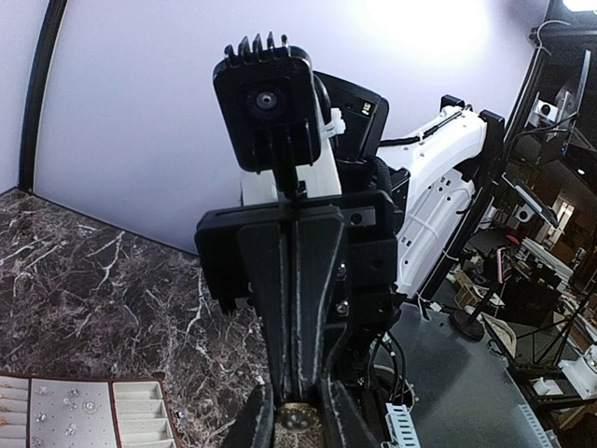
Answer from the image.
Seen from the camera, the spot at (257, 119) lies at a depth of 5 inches.
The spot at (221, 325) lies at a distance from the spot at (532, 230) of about 217 inches.
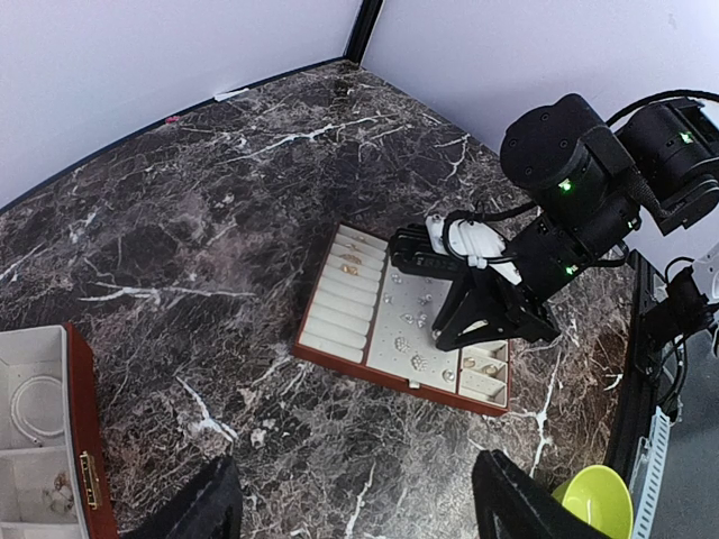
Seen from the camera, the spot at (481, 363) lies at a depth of 14 inches.
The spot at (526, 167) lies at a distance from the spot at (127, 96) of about 19 inches.
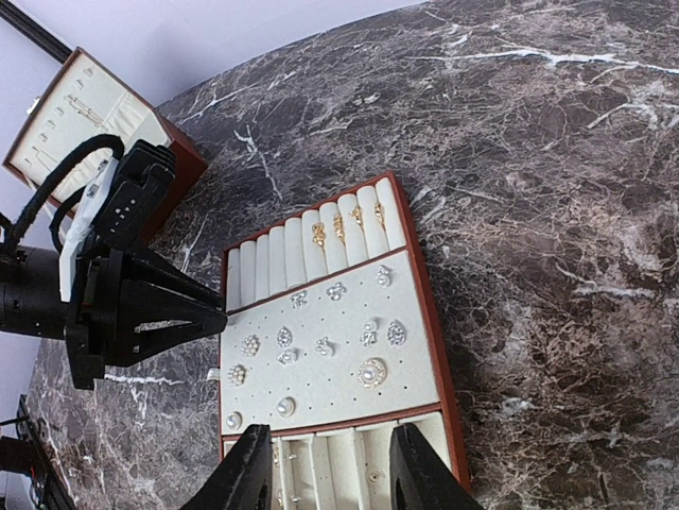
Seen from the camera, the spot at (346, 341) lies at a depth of 8 inches.
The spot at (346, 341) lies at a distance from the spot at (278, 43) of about 20 inches.
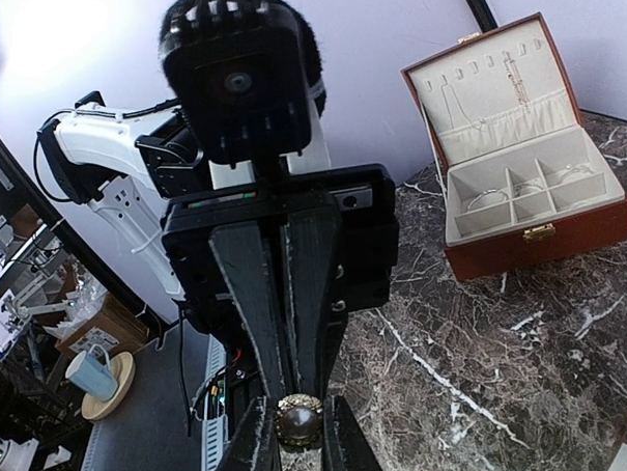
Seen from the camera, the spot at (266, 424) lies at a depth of 3 inches.
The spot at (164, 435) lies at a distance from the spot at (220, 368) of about 6 inches.
